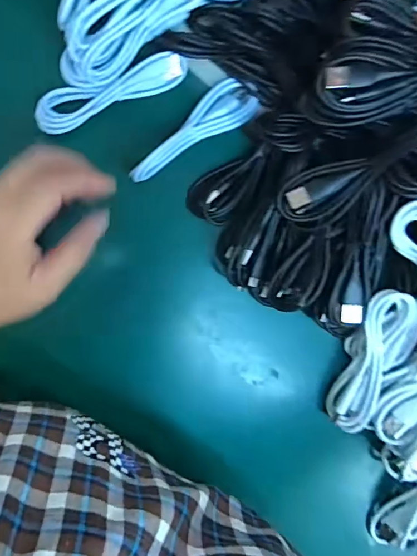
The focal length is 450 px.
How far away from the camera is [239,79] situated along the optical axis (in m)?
0.34

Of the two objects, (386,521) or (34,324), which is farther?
(34,324)

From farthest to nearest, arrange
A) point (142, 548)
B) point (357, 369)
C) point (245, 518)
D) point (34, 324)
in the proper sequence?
point (34, 324), point (357, 369), point (245, 518), point (142, 548)

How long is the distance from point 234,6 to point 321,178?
14.1 cm

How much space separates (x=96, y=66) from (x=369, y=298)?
256 mm

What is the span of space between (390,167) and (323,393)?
0.18m

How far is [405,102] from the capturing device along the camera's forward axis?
0.963 feet

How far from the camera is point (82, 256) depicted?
0.29m

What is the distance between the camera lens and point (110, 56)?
30.8cm

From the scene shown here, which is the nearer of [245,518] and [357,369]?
[245,518]

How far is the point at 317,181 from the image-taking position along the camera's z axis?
319 millimetres

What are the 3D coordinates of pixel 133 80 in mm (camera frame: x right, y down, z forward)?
(-58, -147, 319)

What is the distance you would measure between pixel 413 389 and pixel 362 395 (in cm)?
3.4

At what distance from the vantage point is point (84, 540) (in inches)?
7.93

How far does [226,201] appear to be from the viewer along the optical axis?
349 millimetres

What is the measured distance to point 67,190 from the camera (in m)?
0.27

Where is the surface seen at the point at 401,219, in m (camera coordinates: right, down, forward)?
(0.125, -0.042, 0.331)

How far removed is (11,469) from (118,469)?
0.07 metres

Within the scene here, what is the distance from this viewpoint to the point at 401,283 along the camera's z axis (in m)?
0.36

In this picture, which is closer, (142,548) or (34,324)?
(142,548)

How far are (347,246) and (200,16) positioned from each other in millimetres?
199

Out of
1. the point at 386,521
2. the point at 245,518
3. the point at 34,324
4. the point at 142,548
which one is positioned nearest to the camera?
the point at 142,548

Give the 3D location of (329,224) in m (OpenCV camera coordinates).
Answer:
(0.079, -0.040, 0.331)
